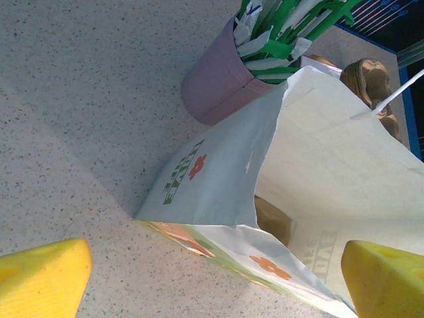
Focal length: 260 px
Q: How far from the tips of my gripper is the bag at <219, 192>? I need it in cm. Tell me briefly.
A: Measured from the fingertips, the bag at <219, 192> is 7.0 centimetres away.
